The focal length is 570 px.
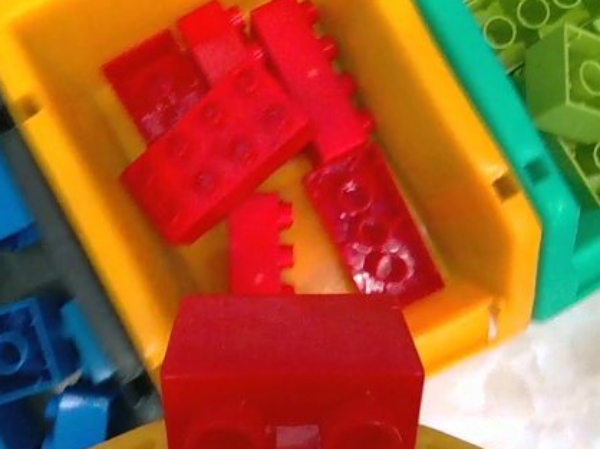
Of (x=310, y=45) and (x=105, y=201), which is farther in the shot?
(x=310, y=45)

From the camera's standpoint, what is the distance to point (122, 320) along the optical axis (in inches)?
6.43

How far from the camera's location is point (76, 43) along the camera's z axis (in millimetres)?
187

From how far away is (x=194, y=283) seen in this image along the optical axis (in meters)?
0.227

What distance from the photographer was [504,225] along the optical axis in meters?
0.170

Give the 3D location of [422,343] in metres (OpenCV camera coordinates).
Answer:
(0.044, 0.042, 0.200)

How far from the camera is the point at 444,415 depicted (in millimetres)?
245

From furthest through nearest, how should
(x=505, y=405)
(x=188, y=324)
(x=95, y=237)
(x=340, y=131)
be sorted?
(x=505, y=405) > (x=340, y=131) > (x=95, y=237) > (x=188, y=324)

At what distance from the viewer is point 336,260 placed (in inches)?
9.36

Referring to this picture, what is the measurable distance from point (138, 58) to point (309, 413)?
0.184 m

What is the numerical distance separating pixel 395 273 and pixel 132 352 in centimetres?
10.8

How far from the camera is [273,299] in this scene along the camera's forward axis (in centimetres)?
8.0

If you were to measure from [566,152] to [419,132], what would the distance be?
6.9 centimetres

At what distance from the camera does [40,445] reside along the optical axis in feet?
0.730

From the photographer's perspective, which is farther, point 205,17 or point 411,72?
point 205,17

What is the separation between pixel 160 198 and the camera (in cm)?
19.2

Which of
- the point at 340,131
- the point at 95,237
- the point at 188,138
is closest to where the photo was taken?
the point at 95,237

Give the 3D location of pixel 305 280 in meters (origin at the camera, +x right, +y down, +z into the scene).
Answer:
(0.002, 0.024, 0.238)

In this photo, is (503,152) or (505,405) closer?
(503,152)

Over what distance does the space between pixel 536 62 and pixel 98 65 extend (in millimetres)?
160

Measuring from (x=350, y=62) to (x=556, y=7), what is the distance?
0.087 meters

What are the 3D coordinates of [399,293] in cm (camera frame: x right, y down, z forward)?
(3.9, 2.7, 22.3)

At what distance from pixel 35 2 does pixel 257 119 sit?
0.244 feet
